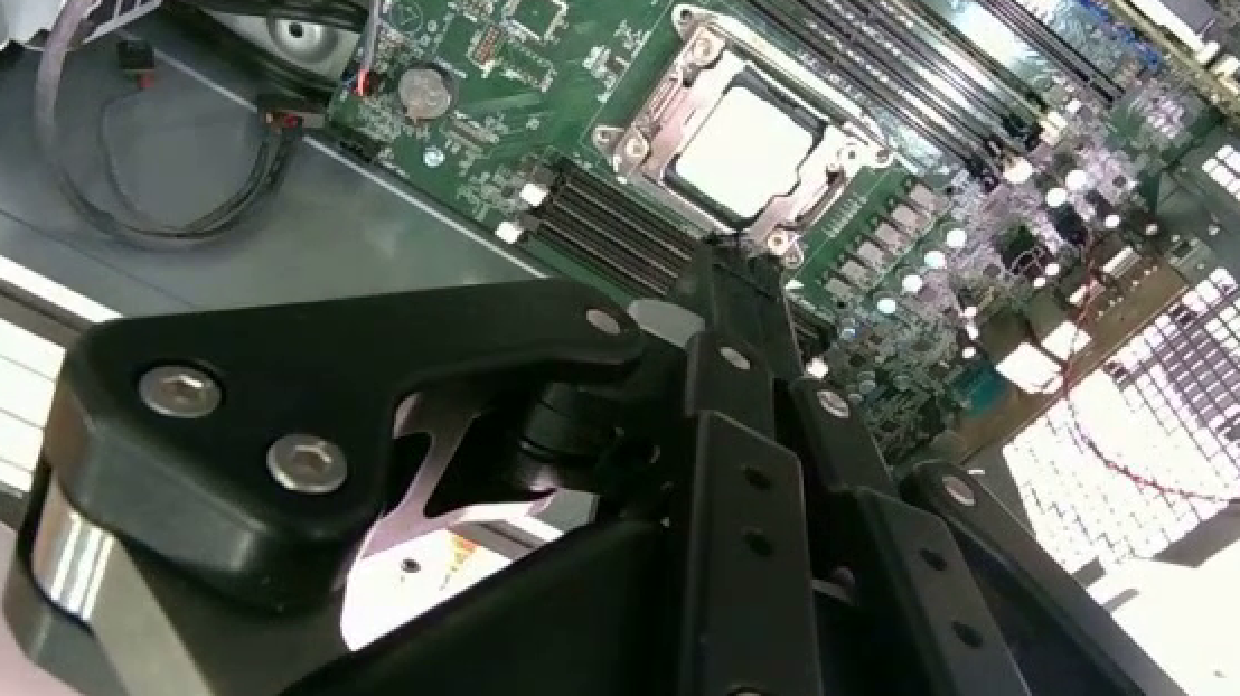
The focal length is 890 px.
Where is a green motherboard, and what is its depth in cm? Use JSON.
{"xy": [802, 36], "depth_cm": 32.0}
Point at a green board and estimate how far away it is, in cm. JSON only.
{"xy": [553, 52], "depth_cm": 33.1}
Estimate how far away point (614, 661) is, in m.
0.073
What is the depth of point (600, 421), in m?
0.110
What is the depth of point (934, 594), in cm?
8.6
